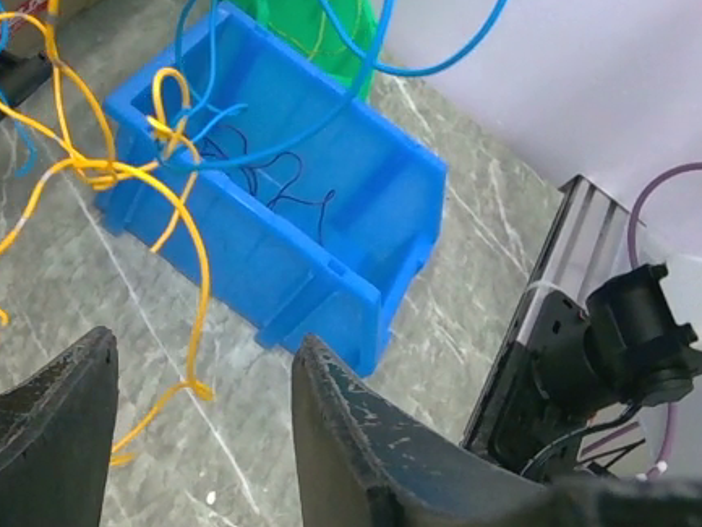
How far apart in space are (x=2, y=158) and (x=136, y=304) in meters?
0.145

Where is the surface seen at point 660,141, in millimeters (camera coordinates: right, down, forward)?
(311, -124, 774)

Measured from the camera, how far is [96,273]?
1.520 ft

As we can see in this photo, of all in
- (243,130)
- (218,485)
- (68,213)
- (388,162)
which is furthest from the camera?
(243,130)

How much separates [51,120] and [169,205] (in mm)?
142

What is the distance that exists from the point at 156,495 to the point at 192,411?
0.060 metres

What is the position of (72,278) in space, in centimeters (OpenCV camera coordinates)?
(-18.9, 1.0, 45.2)

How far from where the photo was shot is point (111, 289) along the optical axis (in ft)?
1.519

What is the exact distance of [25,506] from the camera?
0.080m

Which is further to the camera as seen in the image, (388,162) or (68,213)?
(388,162)

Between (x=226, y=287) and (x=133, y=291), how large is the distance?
0.212 ft

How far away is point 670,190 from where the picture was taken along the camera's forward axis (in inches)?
31.61

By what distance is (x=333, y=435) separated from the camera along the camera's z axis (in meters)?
0.094

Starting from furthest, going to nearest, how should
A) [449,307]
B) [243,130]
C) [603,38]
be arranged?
[603,38] → [449,307] → [243,130]

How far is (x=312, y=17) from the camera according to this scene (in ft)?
2.165

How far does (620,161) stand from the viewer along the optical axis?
0.805 m

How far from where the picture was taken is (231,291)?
48.1cm

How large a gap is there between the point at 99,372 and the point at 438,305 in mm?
507

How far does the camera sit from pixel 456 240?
67.0cm

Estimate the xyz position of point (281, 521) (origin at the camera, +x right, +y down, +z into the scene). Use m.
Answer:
(-0.046, 0.165, 0.447)

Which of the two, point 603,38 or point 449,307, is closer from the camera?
point 449,307

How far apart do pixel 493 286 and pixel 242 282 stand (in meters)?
0.280

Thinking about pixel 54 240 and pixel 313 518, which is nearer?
pixel 313 518
